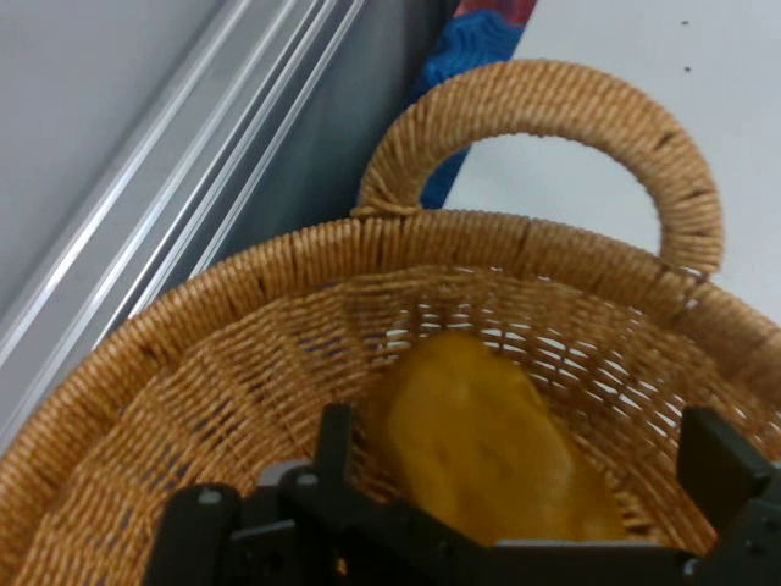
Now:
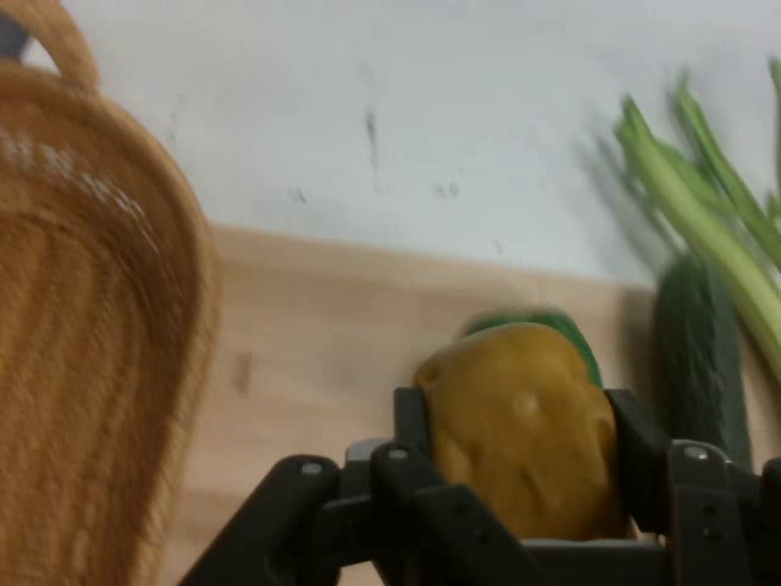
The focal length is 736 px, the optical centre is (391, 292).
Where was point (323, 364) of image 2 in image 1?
out of view
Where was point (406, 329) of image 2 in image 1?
out of view
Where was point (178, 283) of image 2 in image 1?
out of view
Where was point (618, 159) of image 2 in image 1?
out of view
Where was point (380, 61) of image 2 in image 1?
out of view
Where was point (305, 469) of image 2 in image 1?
on the gripper
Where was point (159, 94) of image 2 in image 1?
hidden
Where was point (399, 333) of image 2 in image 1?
out of view
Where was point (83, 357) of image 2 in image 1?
out of view
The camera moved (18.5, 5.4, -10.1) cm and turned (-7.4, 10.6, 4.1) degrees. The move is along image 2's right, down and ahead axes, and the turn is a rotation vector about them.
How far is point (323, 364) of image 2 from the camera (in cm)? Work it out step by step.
Match in image 1: out of view, so can't triangulate
Depth by eye ≈ 38.2 cm
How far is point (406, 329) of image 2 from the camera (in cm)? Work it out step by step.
Match in image 1: out of view, so can't triangulate
Depth by eye ≈ 39.3 cm
